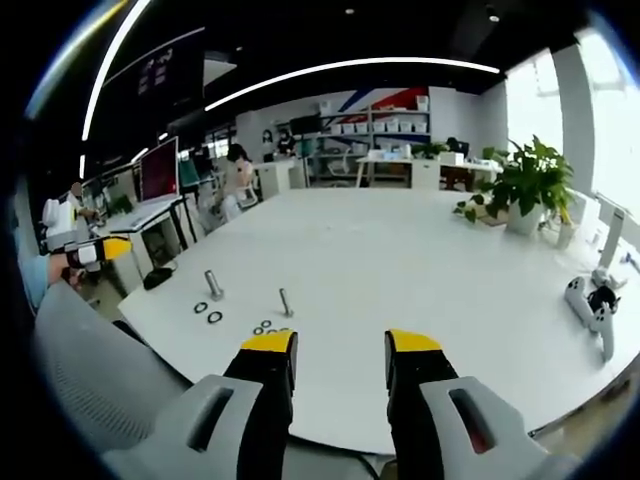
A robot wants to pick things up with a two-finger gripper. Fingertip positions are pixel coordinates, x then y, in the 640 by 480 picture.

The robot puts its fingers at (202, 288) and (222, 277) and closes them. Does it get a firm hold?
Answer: Yes

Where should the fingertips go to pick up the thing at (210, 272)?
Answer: [[200, 291], [225, 277]]

